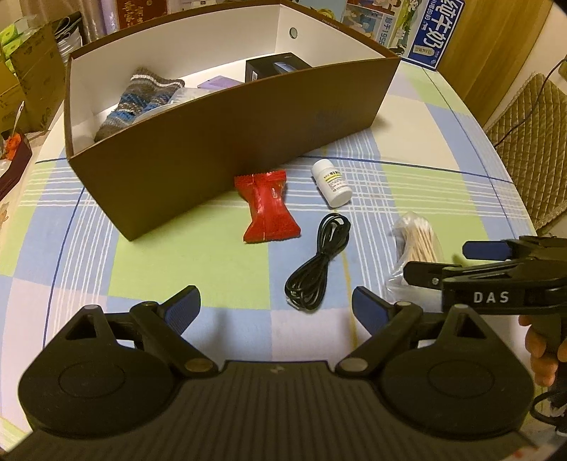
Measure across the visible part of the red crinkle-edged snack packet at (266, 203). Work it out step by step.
Physical span ~ 6.6 cm
Edge pixels: (261, 173), (273, 241)
Span in the image = sqrt((273 - 261)**2 + (241 - 173)**2) = 69 px
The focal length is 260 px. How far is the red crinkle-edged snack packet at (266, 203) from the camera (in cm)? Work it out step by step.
Depth = focal length * physical span / span in the image = 260 * 6.6 / 69 = 24.9 cm
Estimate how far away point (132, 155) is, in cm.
15.5
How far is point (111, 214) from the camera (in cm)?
18.3
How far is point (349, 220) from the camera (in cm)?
26.4
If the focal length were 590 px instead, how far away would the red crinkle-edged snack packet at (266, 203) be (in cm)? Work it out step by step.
Depth = focal length * physical span / span in the image = 590 * 6.6 / 69 = 56.4 cm
